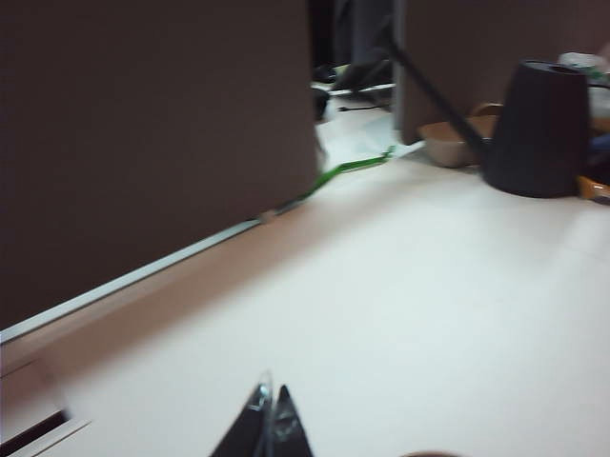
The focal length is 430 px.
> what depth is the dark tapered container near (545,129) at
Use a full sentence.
The dark tapered container near (545,129) has a depth from the camera of 58.9 centimetres.
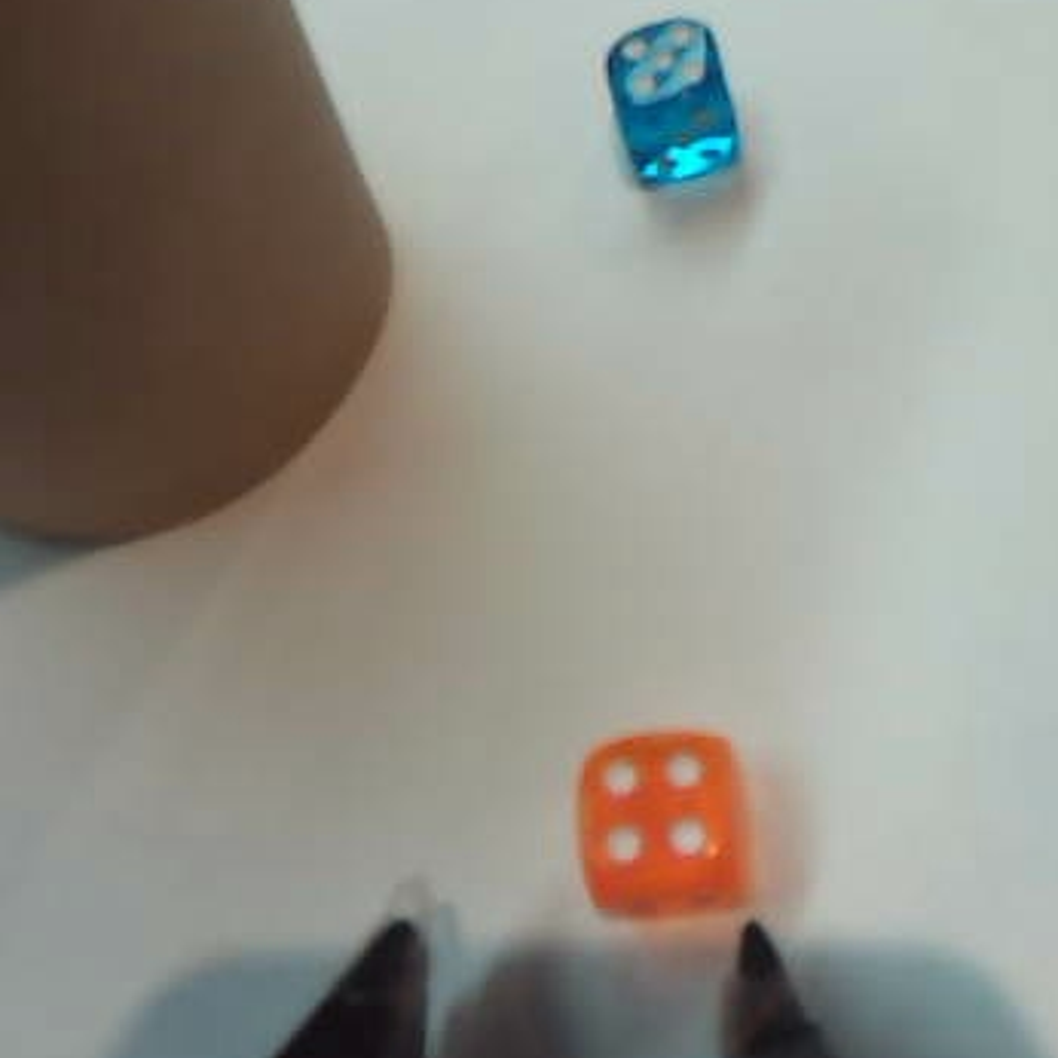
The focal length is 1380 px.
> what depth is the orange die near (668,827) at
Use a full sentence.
The orange die near (668,827) has a depth from the camera of 10.2 centimetres.
